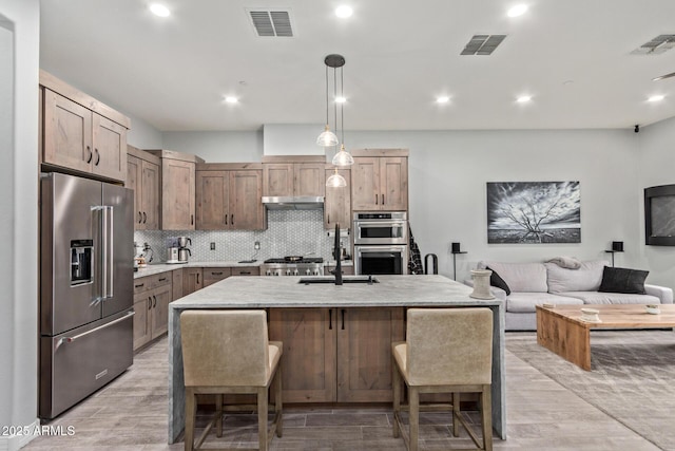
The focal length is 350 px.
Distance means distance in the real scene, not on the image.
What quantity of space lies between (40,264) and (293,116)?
138 inches

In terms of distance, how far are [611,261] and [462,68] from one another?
4378mm

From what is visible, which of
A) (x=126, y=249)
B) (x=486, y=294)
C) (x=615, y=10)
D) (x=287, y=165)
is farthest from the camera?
(x=287, y=165)

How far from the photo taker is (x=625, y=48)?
10.4 feet

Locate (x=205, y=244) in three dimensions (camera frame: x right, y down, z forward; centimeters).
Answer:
(-211, 30, 554)

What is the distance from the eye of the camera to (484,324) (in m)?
1.84

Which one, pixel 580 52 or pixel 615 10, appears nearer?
pixel 615 10

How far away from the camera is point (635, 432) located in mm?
2252

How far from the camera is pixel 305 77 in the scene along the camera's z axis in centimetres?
370

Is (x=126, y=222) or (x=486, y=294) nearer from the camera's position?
(x=486, y=294)

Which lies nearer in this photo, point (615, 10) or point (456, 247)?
point (615, 10)

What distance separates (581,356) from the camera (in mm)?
3342

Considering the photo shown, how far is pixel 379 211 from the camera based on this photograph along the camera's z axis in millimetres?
5051

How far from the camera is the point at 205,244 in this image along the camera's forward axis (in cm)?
554

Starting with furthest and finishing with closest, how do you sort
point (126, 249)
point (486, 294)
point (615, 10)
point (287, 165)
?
point (287, 165) → point (126, 249) → point (615, 10) → point (486, 294)

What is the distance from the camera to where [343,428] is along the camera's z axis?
2.30 metres

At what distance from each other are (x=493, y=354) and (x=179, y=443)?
205 centimetres

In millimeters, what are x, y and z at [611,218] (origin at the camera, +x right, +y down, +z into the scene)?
(4473, -121, 5668)

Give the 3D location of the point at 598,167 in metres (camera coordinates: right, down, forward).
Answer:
(4.27, -0.95, 5.67)

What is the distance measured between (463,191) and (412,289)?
12.1 feet

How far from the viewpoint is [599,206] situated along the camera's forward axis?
223 inches

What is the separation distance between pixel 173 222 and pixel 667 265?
7.38m

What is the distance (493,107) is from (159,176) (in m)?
4.68
